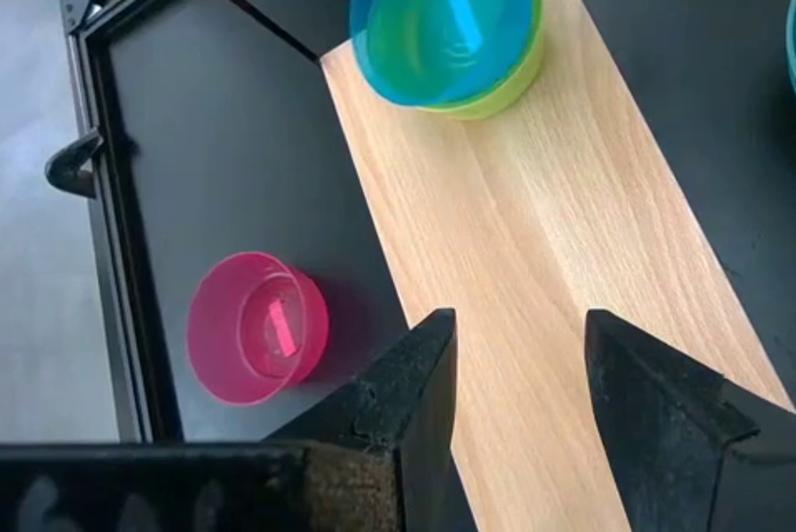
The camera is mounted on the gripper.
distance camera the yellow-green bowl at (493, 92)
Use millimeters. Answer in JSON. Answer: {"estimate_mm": 336}
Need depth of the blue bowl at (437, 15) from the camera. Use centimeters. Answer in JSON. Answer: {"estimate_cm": 35.8}
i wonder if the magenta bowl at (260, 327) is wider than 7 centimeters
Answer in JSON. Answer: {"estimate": true}
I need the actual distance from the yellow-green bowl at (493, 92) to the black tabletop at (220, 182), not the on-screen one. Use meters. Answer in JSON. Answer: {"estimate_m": 0.309}
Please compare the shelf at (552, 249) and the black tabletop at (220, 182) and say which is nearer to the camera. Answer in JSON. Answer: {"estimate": "shelf"}
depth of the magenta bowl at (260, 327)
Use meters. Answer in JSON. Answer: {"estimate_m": 0.466}
